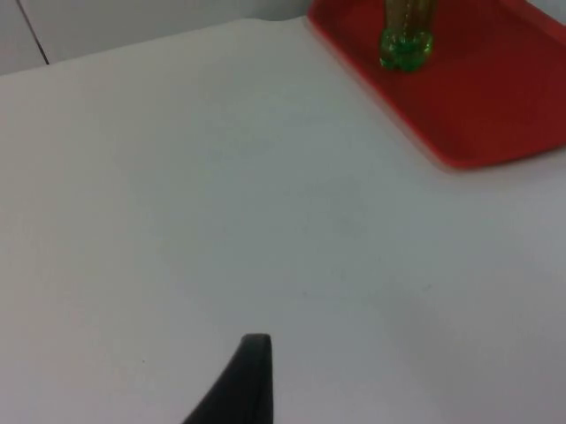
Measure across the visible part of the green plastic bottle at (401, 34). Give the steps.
Actual size ≈ 5.8 cm
Edge pixels: (381, 33), (432, 36)
Size in pixels = √((432 - 381)² + (36 - 33)²) = 51 px
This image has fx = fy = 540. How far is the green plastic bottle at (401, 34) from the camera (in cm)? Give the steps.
Distance from the camera = focal length · actual size / size in pixels = 540 · 5.8 / 51 = 61.4 cm
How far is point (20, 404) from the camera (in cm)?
41.1
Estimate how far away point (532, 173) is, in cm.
53.0
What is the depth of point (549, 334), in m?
0.422
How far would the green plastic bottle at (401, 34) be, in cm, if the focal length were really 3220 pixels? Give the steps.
Distance from the camera = focal length · actual size / size in pixels = 3220 · 5.8 / 51 = 366.2 cm
